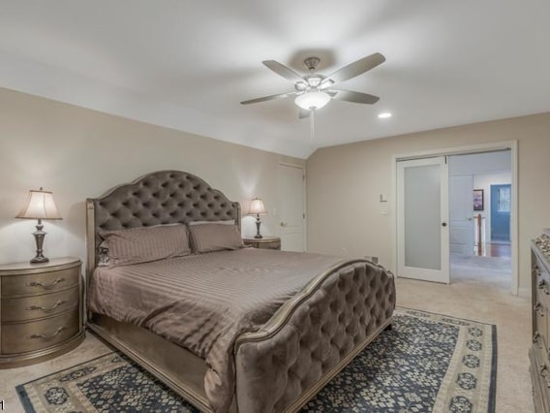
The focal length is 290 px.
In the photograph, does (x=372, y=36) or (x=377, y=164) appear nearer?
(x=372, y=36)

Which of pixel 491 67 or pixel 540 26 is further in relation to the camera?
pixel 491 67

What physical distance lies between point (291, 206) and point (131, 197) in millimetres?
3240

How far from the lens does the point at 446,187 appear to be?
4783 mm

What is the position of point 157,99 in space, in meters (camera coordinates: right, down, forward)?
(-1.34, -1.22, 3.30)

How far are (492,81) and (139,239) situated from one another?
3810 millimetres

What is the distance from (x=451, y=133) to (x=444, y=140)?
5.0 inches

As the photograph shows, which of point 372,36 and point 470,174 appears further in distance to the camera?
point 470,174

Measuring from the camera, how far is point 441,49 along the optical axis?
7.77ft

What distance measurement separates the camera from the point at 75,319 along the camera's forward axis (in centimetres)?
248

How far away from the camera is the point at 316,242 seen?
5996 millimetres

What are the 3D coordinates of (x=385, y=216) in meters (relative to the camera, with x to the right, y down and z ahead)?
(1.92, 0.18, 5.21)

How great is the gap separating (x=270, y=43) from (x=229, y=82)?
2.63 ft

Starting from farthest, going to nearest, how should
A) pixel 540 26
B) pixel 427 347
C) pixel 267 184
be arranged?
pixel 267 184 > pixel 427 347 > pixel 540 26

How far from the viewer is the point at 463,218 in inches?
308

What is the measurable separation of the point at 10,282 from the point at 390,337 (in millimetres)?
3155

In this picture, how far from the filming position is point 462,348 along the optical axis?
2525mm

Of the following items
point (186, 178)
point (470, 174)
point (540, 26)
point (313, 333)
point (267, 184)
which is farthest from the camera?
point (470, 174)

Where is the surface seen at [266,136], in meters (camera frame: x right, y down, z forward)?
(-0.14, -1.17, 4.91)

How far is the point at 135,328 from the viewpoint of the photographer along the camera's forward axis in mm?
2154

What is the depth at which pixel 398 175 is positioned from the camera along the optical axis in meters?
5.13

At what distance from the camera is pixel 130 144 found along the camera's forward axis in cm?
328

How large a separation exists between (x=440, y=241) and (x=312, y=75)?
3733mm
